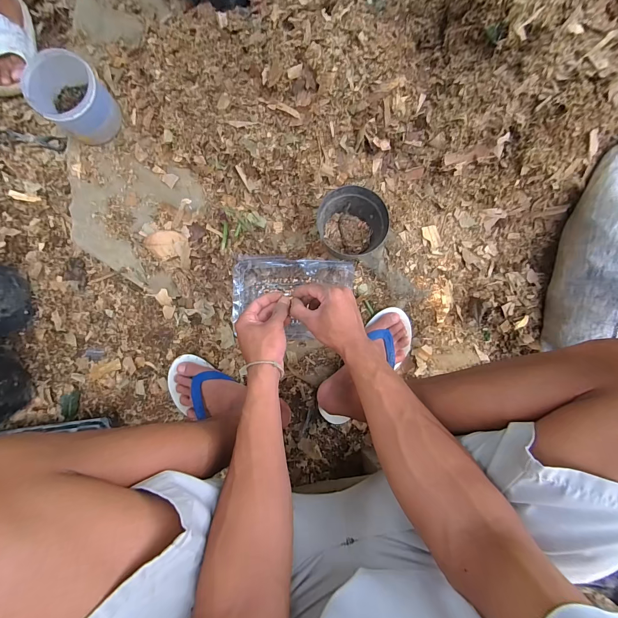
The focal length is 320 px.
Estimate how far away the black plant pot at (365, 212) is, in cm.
61.2
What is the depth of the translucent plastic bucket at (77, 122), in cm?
60.6
